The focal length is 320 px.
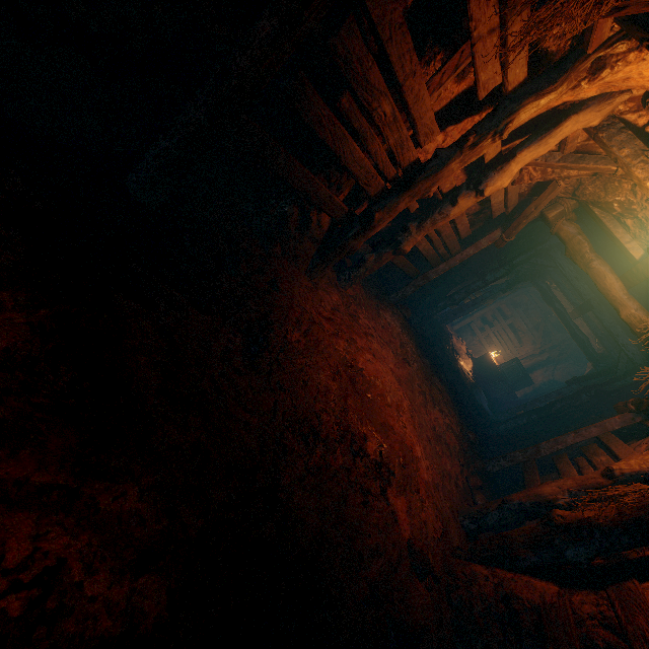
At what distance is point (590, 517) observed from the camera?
2.96m

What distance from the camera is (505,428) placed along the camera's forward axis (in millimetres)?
9633

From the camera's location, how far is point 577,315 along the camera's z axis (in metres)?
10.7

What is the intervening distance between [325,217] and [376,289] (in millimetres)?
3954

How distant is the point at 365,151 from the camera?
362 centimetres

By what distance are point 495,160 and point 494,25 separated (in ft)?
7.34

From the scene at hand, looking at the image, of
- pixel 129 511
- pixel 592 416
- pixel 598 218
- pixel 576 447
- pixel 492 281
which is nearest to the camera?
pixel 129 511

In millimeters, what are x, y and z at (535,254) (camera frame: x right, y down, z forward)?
(6312, -2104, 9688)

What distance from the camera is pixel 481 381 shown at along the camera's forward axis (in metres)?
14.6

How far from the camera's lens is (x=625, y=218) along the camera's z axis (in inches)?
221

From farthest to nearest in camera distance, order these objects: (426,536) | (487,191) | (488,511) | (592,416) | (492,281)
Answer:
1. (492,281)
2. (592,416)
3. (487,191)
4. (488,511)
5. (426,536)

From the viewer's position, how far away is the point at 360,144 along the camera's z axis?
12.2 feet

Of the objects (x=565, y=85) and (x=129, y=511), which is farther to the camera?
(x=565, y=85)

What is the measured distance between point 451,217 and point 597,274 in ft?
11.7

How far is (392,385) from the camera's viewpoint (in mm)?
4730

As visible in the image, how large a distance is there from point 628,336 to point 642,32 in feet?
29.3

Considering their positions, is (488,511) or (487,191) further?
(487,191)

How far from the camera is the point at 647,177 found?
4.11 meters

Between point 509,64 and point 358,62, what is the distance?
4.82ft

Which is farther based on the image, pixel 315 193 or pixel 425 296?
pixel 425 296

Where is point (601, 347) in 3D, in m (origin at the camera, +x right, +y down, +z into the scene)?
(9.94, 0.82, 11.62)

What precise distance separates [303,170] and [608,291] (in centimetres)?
631

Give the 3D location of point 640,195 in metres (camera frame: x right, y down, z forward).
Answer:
(4.95, -2.03, 5.09)
